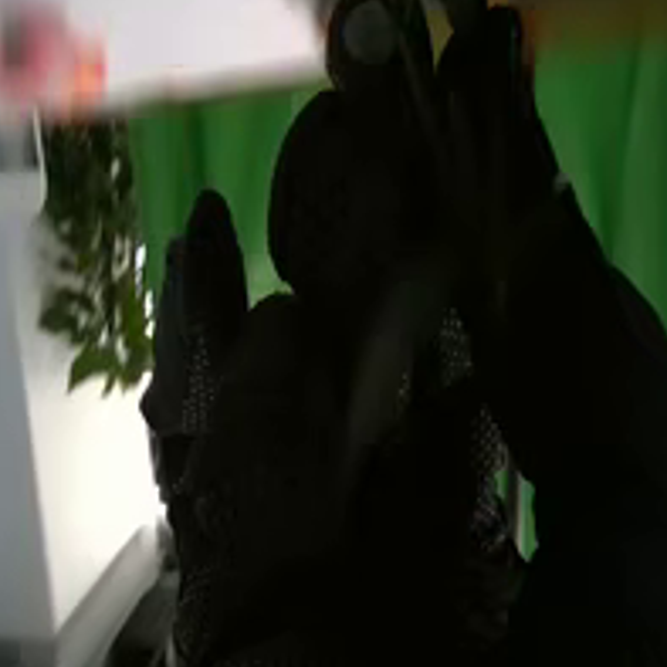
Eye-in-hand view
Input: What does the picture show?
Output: A large, dark, silhouetted mass fills most of a blurry view, with green fabric-like material and some leafy foliage behind it.
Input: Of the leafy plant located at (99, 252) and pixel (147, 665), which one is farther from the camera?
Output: Pixel (147, 665)
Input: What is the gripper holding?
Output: It's too dark to tell whether the gripper is holding anything.
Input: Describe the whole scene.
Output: Dark, silhouetted shapes with some mesh-like texture cover the middle and right of the view. Behind them is a bright green, curtain-like backdrop, with leafy foliage and bright white surfaces on the left. A blurry pale area with a reddish patch is at the top left.
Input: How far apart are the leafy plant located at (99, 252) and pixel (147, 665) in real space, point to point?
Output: 1.98 meters
